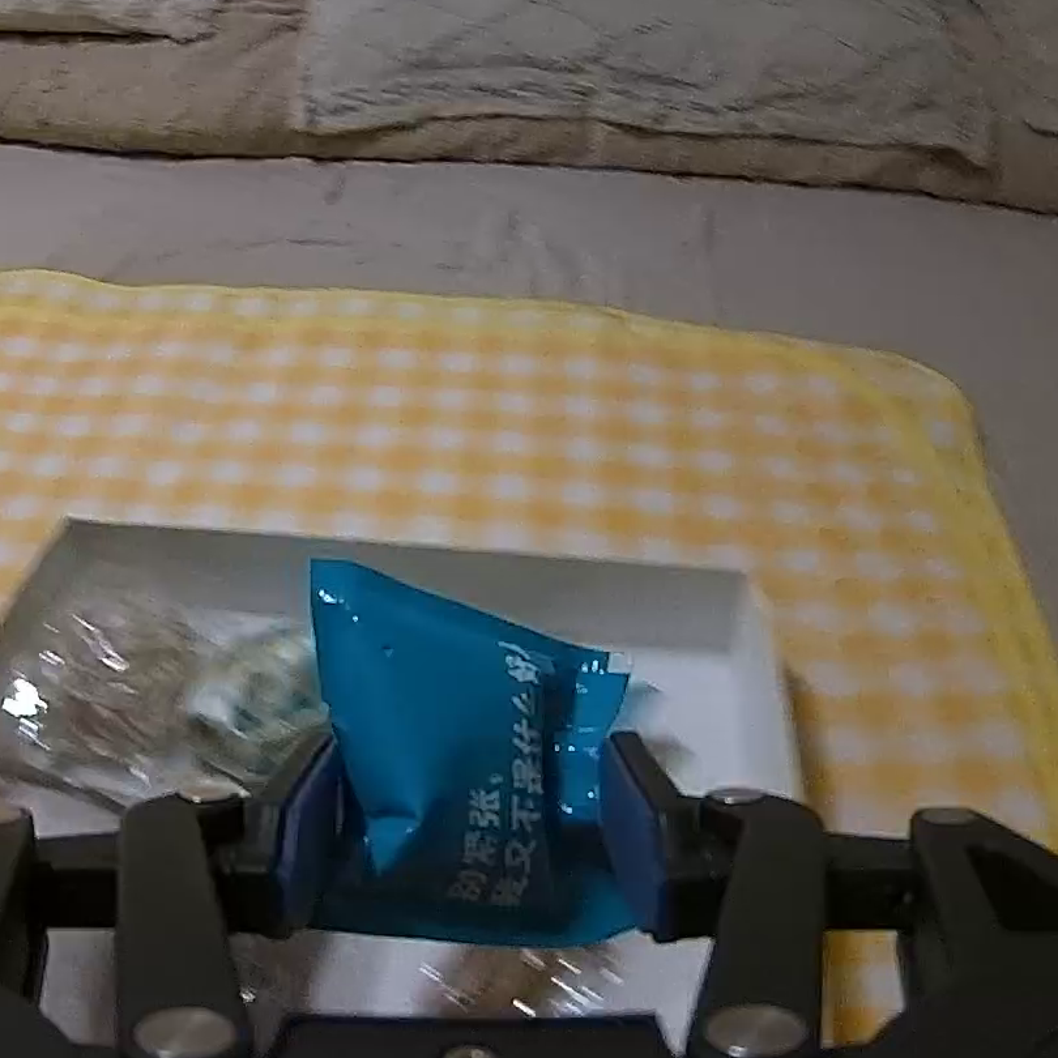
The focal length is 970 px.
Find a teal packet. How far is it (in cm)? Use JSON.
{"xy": [468, 724], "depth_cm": 13.3}
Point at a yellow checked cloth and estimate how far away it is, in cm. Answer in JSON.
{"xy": [817, 487], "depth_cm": 53.4}
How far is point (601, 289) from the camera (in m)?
0.702
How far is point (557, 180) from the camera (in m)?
0.856
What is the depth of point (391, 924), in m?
0.128
